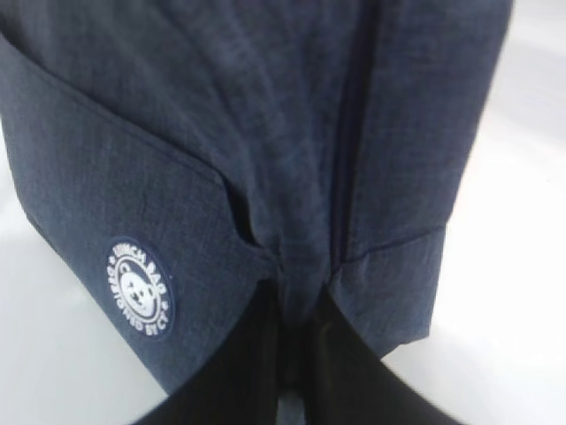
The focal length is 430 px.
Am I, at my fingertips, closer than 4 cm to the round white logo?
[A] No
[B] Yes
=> [A] No
